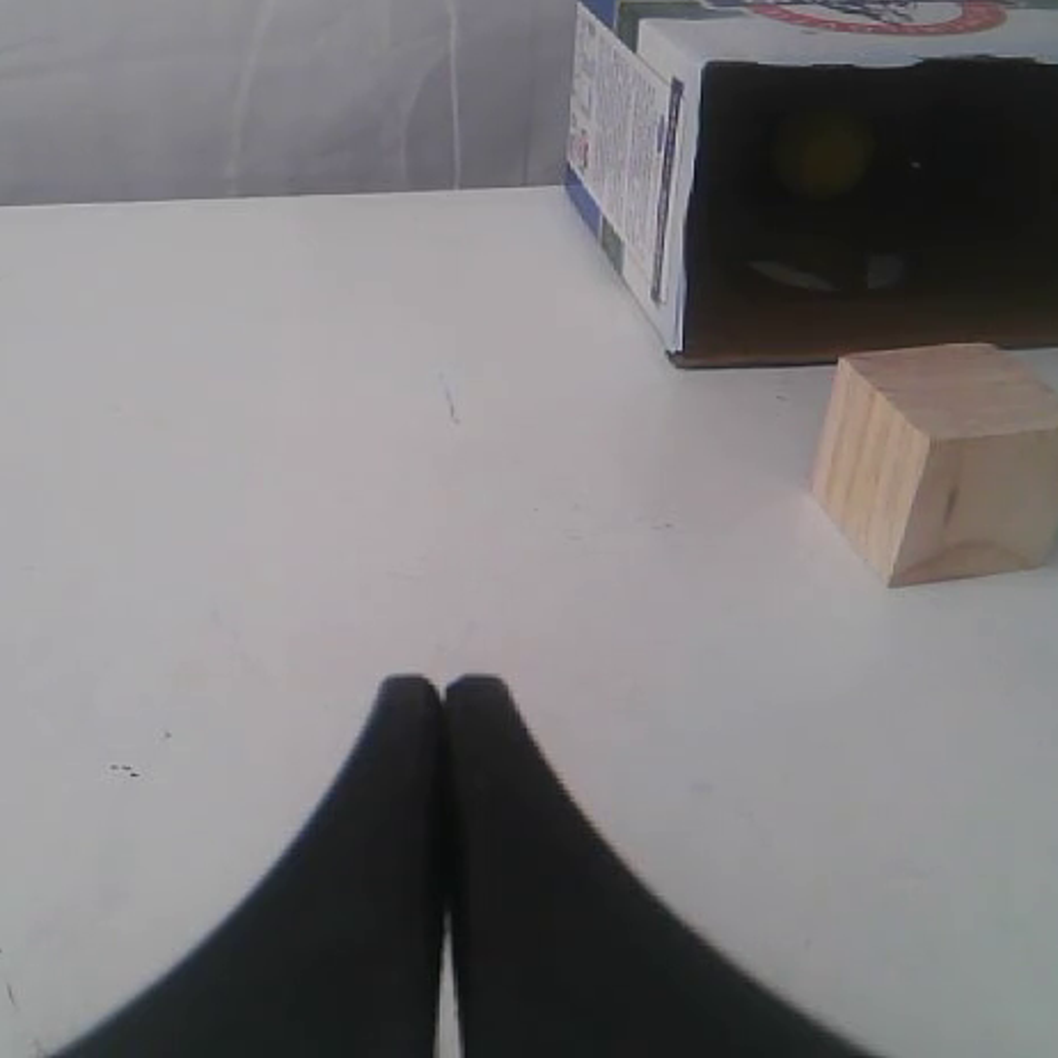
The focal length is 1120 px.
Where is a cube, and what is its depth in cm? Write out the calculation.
Location: (949, 456)
Endpoints: (941, 345), (964, 576)
Size in pixels = √((964 − 941)² + (576 − 345)²) = 232 px
True size ≈ 8.1 cm
Distance = focal length × true size ÷ size in pixels = 1120 × 8.1 ÷ 232 = 39.1 cm
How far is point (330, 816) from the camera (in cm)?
8.7
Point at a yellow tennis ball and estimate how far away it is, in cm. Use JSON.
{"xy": [823, 147], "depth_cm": 45.2}
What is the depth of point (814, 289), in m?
0.521
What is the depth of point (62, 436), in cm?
45.3
